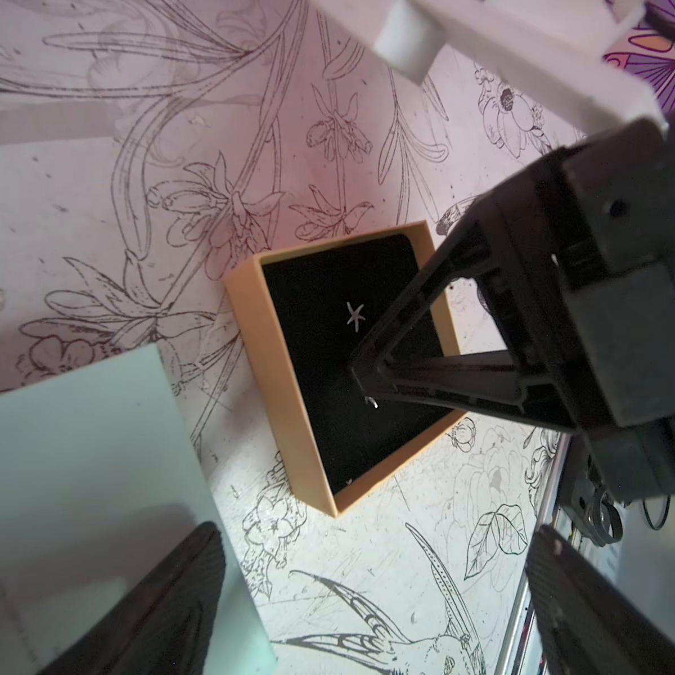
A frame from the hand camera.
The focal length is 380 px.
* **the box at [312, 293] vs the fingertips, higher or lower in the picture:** higher
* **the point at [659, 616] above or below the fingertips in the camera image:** below
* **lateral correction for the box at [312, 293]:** 2.5 cm to the left
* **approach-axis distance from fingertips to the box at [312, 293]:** 7.2 cm
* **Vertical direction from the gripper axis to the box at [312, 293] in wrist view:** up
